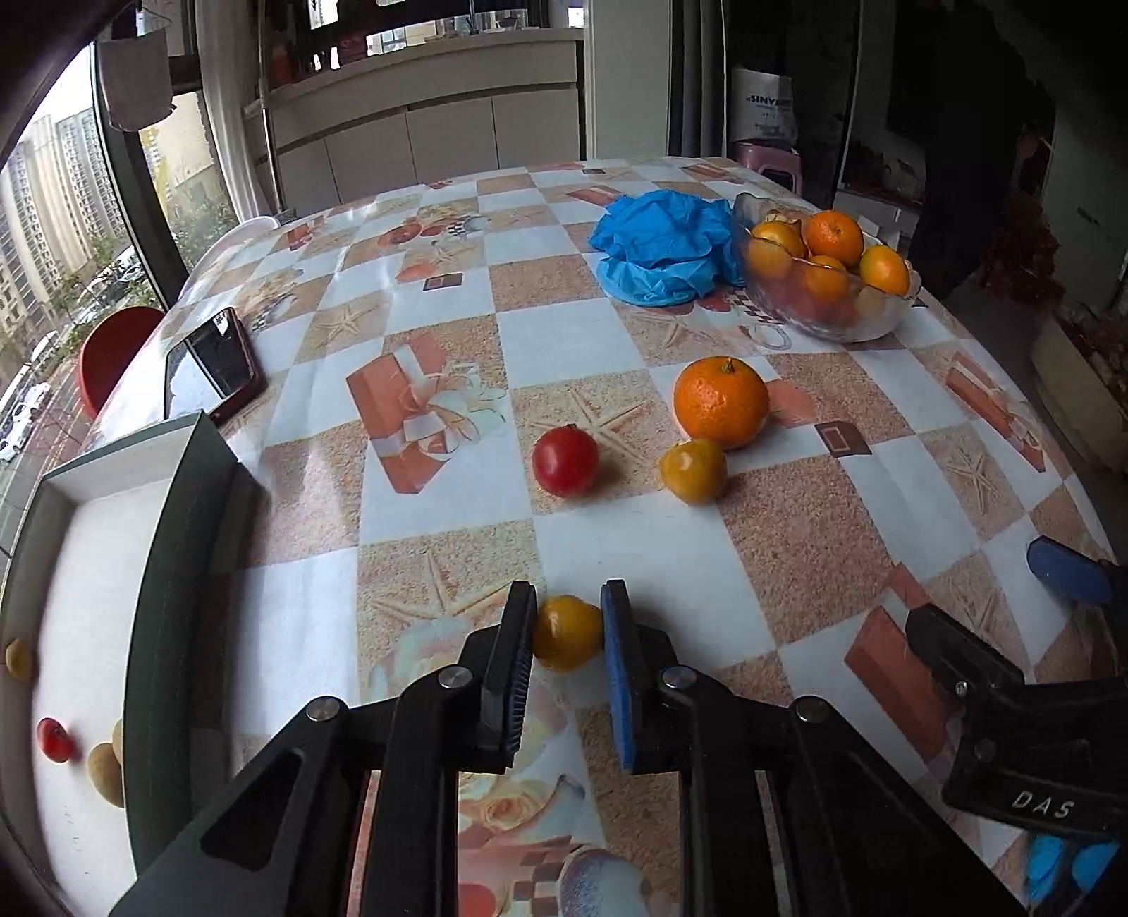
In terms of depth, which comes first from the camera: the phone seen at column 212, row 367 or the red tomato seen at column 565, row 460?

red tomato

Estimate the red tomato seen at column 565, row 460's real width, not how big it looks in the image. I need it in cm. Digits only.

2.2

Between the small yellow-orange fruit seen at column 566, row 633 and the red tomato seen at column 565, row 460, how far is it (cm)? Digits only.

5.6

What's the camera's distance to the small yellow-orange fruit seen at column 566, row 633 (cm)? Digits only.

10.4

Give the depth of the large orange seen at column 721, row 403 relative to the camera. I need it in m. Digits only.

0.143

